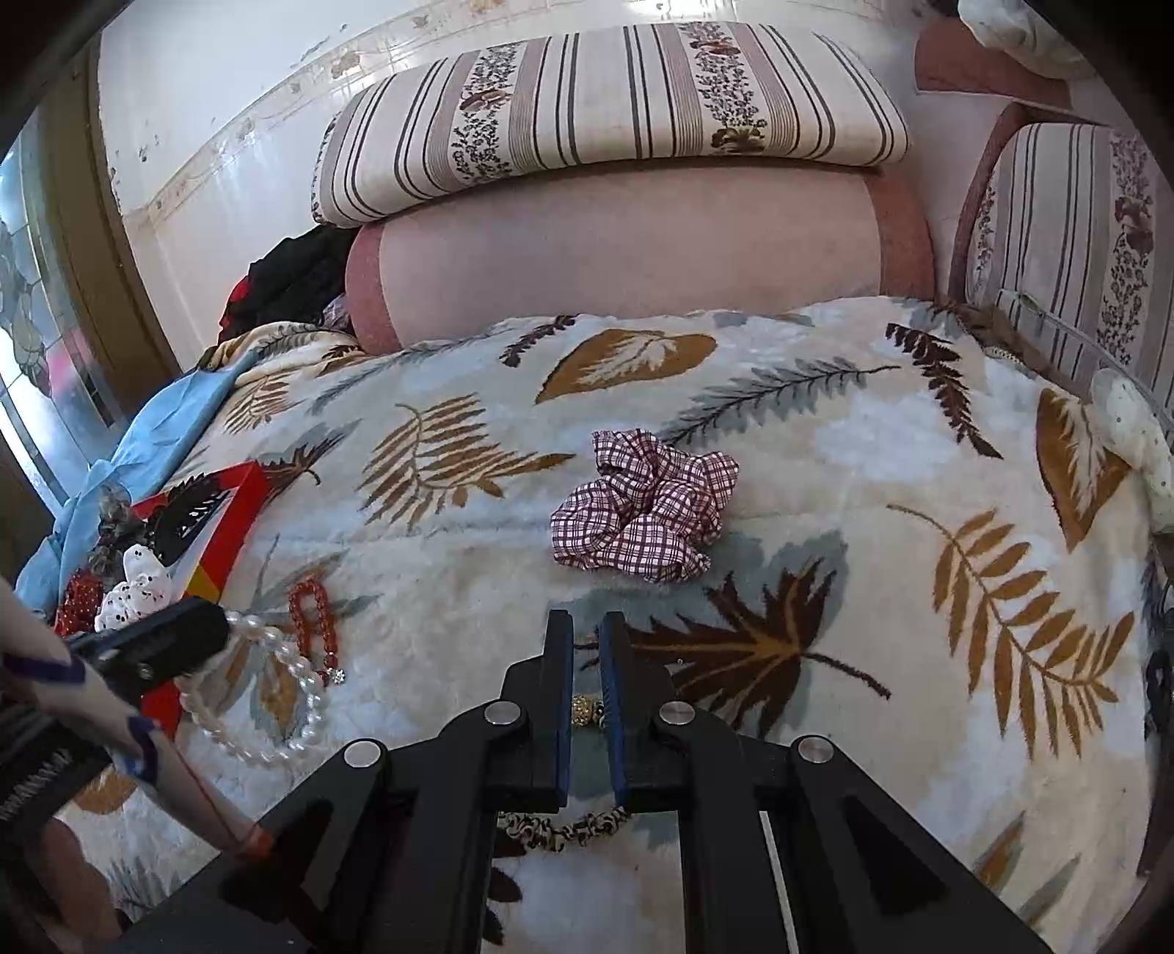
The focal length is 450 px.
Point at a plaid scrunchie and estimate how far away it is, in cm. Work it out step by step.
Pixel: (646, 515)
Edges: (575, 489), (721, 531)
Size in pixels = √((721 − 575)² + (531 − 489)²) = 152 px
True size ≈ 7.4 cm
Distance from the camera = focal length × true size ÷ size in pixels = 450 × 7.4 ÷ 152 = 21.9 cm
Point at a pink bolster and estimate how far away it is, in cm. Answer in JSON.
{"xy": [623, 251], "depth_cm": 44.6}
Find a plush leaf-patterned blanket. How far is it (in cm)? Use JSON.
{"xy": [844, 470], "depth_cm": 23.1}
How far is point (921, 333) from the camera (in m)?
0.322
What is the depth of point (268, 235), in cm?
70.2
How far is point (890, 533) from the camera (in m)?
0.194
